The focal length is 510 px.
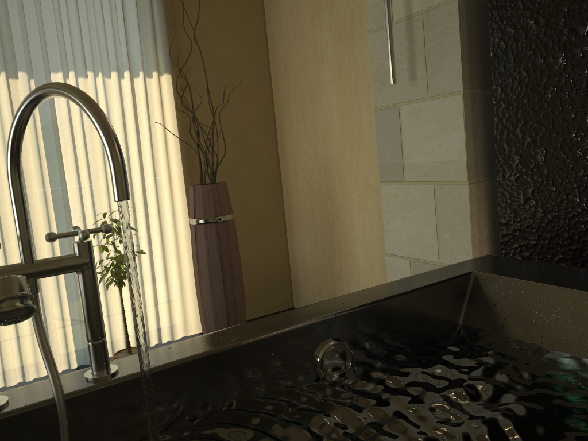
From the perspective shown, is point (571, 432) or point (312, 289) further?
point (312, 289)

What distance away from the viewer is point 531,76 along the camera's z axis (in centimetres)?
153

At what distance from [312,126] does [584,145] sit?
1845 millimetres

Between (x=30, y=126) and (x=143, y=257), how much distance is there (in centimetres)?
93

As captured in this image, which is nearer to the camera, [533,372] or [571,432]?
[571,432]

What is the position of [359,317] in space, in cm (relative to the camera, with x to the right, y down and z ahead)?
(14, 22, 108)

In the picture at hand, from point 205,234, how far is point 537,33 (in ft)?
5.24

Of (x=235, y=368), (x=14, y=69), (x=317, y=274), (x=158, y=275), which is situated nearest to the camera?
(x=235, y=368)

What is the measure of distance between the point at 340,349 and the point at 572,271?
0.58m

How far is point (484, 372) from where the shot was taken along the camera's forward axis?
3.16ft

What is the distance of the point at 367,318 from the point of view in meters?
1.09

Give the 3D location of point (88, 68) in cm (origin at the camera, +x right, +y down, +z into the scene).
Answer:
(-113, -80, 281)

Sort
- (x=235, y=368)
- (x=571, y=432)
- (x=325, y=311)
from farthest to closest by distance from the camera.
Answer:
(x=325, y=311) → (x=235, y=368) → (x=571, y=432)

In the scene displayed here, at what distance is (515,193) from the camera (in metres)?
1.63

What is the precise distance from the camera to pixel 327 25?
9.30ft

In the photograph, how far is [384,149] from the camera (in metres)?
2.10

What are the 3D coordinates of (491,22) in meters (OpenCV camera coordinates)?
(0.63, -0.60, 1.62)

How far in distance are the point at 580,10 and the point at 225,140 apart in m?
2.26

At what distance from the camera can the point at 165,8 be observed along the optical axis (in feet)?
9.98

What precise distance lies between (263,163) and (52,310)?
156 centimetres

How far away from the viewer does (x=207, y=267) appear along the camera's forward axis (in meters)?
2.44

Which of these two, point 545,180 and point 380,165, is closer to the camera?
point 545,180

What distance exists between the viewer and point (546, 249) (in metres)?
1.57
